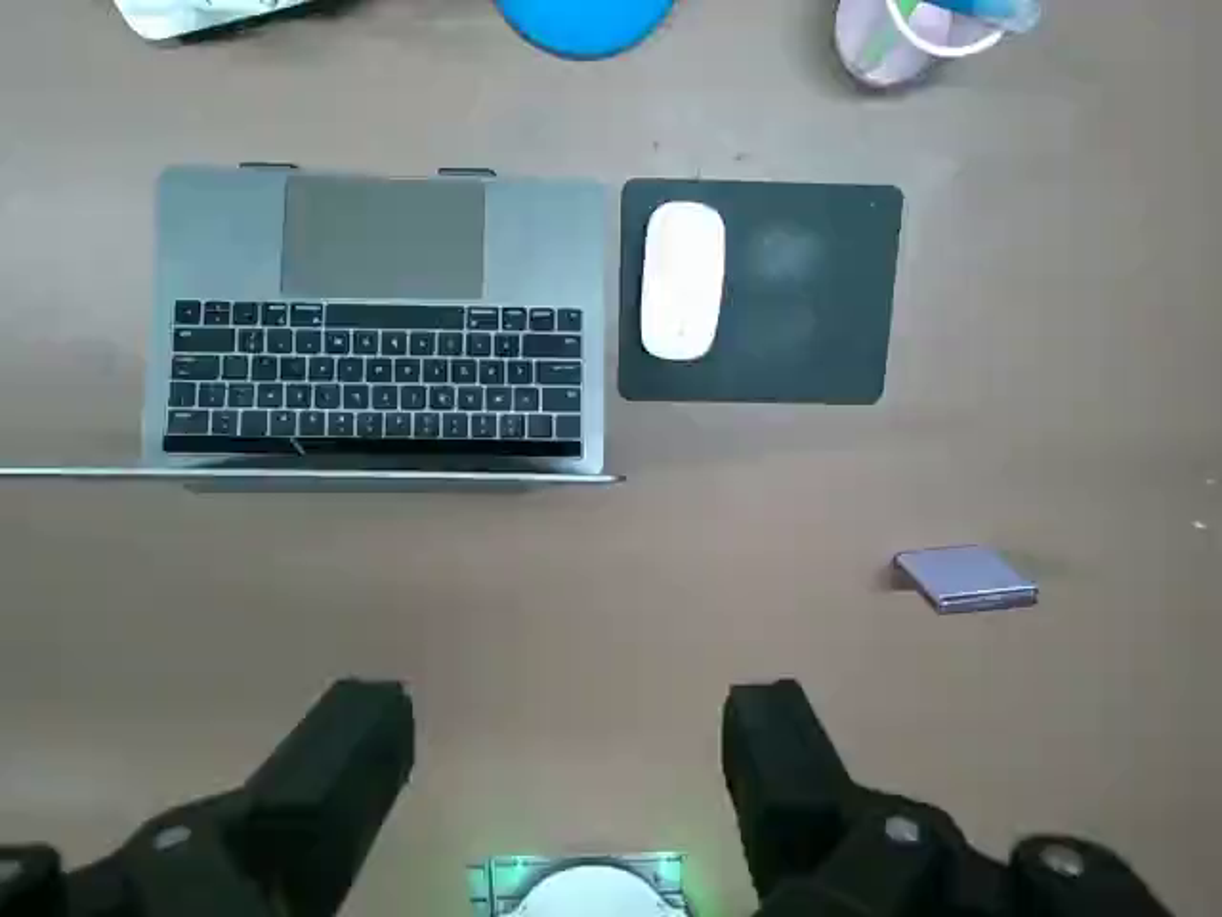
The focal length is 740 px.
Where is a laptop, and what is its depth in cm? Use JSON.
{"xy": [382, 323], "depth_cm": 49.8}
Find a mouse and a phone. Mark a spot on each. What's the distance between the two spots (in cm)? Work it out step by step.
Mouse: at (684, 283), depth: about 53.0 cm
Phone: at (965, 575), depth: about 56.2 cm
Gap in the image plane: about 30.6 cm
Depth gap = 56.2 - 53.0 = 3.2 cm
Straight-line distance = sqrt(gap in the image plane^2 + depth gap^2) = sqrt(30.6^2 + 3.2^2) = 30.8 cm
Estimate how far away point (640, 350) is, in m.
0.567
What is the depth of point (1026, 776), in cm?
68.0
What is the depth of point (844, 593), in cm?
62.5
